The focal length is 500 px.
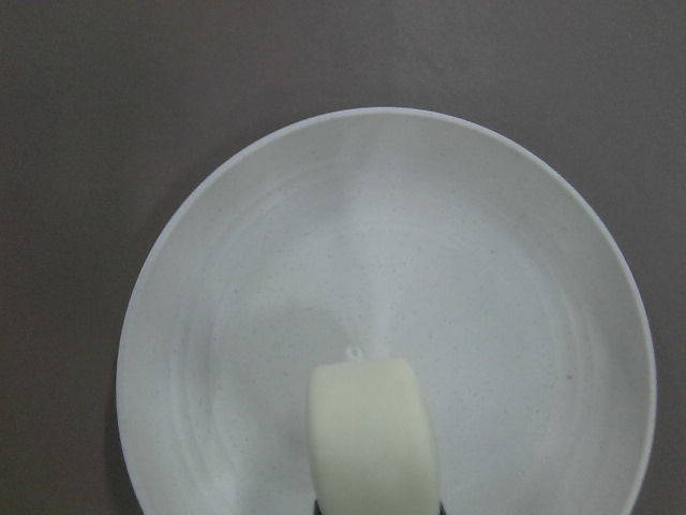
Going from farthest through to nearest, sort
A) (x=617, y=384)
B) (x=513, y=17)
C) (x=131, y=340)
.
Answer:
(x=513, y=17) > (x=617, y=384) > (x=131, y=340)

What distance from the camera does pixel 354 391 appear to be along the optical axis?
0.128m

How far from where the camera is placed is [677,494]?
21.6 centimetres

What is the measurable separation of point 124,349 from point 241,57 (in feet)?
0.442

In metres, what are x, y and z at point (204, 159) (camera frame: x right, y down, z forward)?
(-0.060, -0.043, 0.214)

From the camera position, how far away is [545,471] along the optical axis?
0.201 metres

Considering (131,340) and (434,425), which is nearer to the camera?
(131,340)

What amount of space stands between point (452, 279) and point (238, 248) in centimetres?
9.1

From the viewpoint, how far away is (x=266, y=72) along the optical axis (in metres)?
0.223

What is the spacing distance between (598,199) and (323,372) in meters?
0.168

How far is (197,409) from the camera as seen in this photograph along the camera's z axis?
19.0 cm

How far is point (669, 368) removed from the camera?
224 mm

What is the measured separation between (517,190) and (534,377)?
0.079 metres

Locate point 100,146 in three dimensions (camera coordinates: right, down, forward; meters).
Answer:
(-0.102, -0.048, 0.209)

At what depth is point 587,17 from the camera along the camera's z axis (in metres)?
0.247

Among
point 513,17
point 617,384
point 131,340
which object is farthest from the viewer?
point 513,17

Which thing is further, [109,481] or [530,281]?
[530,281]

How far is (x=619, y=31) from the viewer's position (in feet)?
0.812

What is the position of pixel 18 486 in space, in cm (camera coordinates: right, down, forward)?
(-12.2, 8.5, 18.7)

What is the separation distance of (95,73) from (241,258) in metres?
0.104

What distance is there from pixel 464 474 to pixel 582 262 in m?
0.100

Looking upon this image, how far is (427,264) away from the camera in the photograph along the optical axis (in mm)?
214

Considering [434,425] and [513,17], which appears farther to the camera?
[513,17]
